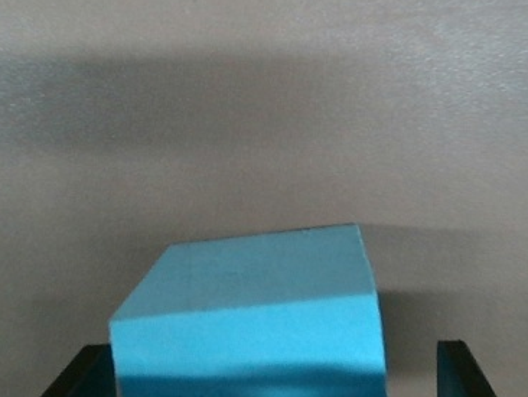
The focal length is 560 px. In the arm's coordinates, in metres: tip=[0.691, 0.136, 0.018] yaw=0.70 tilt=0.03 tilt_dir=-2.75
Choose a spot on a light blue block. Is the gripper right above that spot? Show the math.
Light blue block: pixel (256, 368)
Going straight down, the gripper lands at: (276, 350)
Gap right in the image ≈ -0.001 m
Gap up in the image ≈ 0.016 m, ignoring height (the point only appears below the landing spot because of the viewpoint)
Image right, in the arm's axes = (cos(yaw), sin(yaw)) = (cos(0.70), sin(0.70)) = (0.765, 0.644)
Image up, in the arm's axes = (-sin(yaw), cos(yaw)) = (-0.644, 0.765)
Move = gap right · image right + gap up · image up = -0.001 · (0.765, 0.644) + 0.016 · (-0.644, 0.765) = (-0.011, 0.012) m
New position = tip + move = (0.691, 0.136) + (-0.011, 0.012) = (0.680, 0.148) m
Distance to move = √((-0.011)² + 0.012²) = 0.016 m
Lined up (within 0.02 m)? 0.016 < 0.02, so yes
